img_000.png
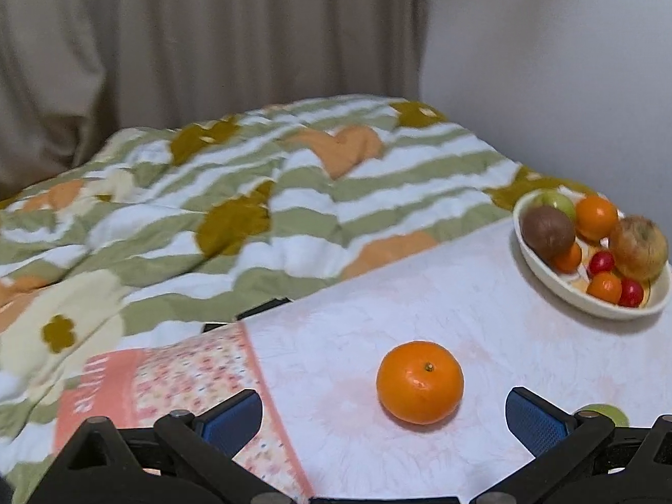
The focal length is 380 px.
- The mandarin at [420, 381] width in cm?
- That'd be about 5.9 centimeters.
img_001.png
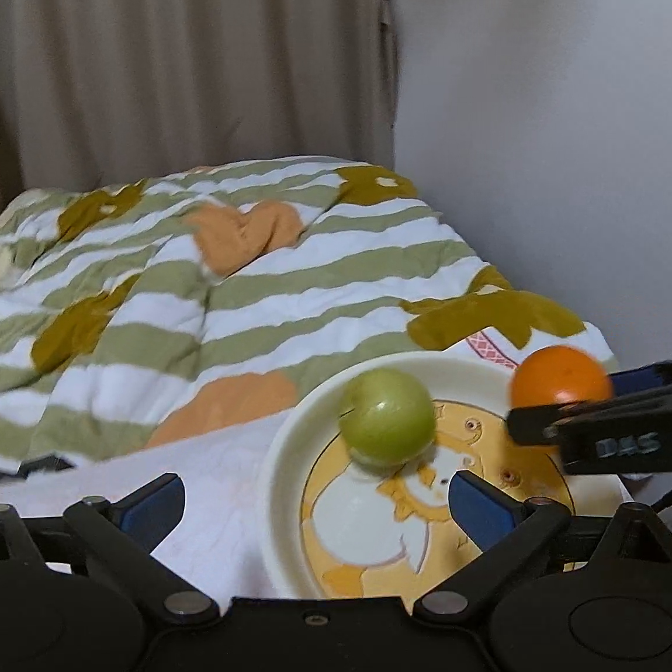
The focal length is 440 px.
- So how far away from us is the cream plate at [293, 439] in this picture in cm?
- Its depth is about 23.4 centimeters.
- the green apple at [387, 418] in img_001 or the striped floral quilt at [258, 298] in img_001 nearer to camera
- Closer: the green apple
